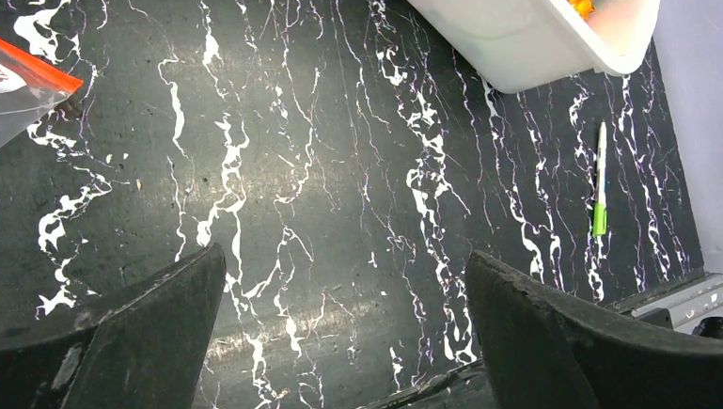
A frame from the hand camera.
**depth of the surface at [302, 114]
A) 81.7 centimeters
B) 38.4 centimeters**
B) 38.4 centimeters

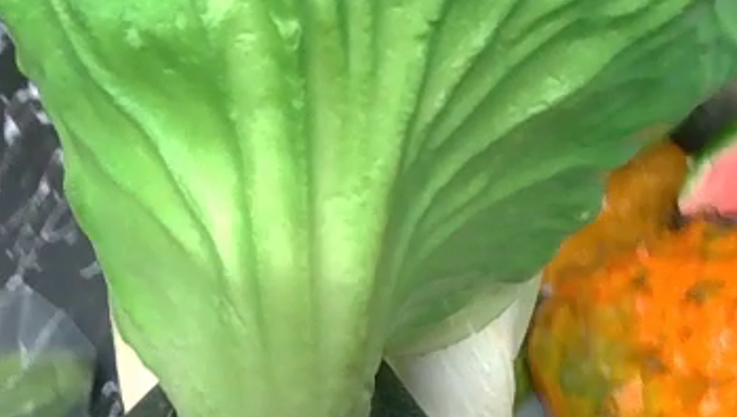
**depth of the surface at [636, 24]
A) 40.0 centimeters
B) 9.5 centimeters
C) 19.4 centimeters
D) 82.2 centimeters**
B) 9.5 centimeters

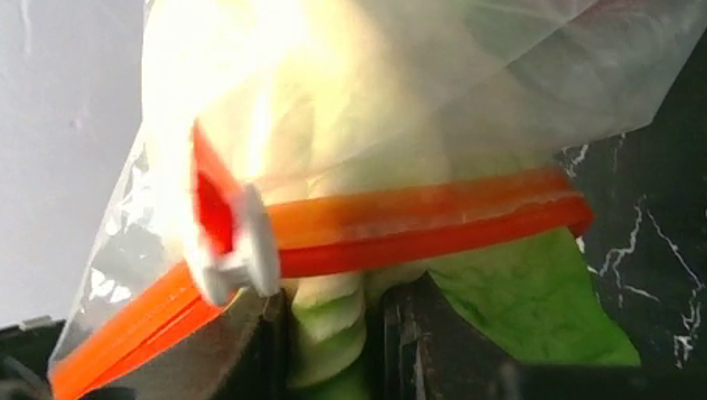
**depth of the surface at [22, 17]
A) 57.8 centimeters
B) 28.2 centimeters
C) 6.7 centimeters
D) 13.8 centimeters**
A) 57.8 centimeters

